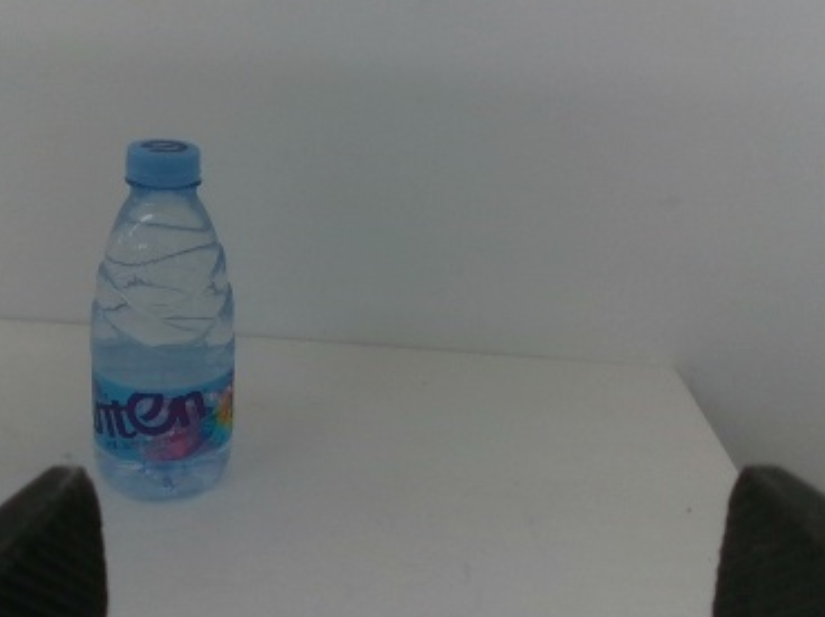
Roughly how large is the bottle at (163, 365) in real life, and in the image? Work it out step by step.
Physical size ≈ 16.4 cm
Endpoints: (163, 139), (163, 497)
Apparent size = 497 - 139 = 358 px
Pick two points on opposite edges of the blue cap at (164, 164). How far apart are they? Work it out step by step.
Physical size ≈ 2.9 cm
Endpoints: (128, 164), (197, 164)
Apparent size = 197 - 128 = 69 px
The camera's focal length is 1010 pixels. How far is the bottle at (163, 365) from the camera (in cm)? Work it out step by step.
Depth = focal length × physical size / apparent size = 1010 × 16.4 / 358 = 46.3 cm
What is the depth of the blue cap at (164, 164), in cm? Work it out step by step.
Depth = focal length × physical size / apparent size = 1010 × 2.9 / 69 = 42.4 cm
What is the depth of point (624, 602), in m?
0.43
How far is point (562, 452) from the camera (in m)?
0.55
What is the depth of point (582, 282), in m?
0.65
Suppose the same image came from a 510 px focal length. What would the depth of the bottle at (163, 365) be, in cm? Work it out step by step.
Depth = focal length × physical size / apparent size = 510 × 16.4 / 358 = 23.4 cm
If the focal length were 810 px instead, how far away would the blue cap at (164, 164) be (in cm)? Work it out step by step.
Depth = focal length × physical size / apparent size = 810 × 2.9 / 69 = 34.0 cm
